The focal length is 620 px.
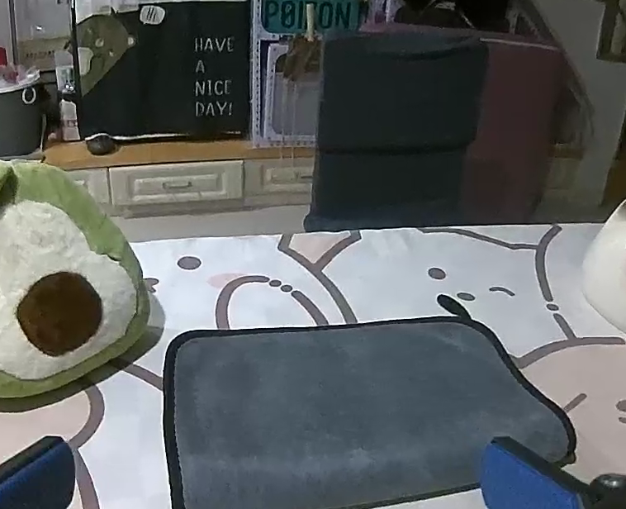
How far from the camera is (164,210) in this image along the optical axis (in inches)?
86.90

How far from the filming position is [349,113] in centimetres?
125.5

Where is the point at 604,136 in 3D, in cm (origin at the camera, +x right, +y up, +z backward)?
(125.6, 52.1, -242.7)

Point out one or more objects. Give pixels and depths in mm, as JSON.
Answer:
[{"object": "green avocado plush", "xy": [32, 287], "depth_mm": 426}, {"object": "dark grey towel", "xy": [344, 411], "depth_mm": 452}, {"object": "dark chair", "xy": [398, 126], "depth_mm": 1308}, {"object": "pink-and-white bear cloth", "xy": [361, 267], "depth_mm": 647}]

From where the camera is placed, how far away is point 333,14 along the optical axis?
1981mm

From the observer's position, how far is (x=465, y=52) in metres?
1.257

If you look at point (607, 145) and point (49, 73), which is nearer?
point (49, 73)

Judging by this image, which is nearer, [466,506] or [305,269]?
[466,506]

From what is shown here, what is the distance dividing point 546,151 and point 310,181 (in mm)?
904

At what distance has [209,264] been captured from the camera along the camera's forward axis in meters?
0.630

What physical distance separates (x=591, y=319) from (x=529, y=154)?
66.74 inches

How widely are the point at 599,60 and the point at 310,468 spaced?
2.354 metres

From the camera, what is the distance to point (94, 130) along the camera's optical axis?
208.5cm

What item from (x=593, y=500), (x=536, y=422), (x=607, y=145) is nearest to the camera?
(x=593, y=500)

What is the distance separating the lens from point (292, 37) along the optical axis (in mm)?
1987

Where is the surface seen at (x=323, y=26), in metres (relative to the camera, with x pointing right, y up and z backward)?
(0.041, 0.772, -1.990)

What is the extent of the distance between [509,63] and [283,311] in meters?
1.638

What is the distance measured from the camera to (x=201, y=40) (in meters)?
1.997
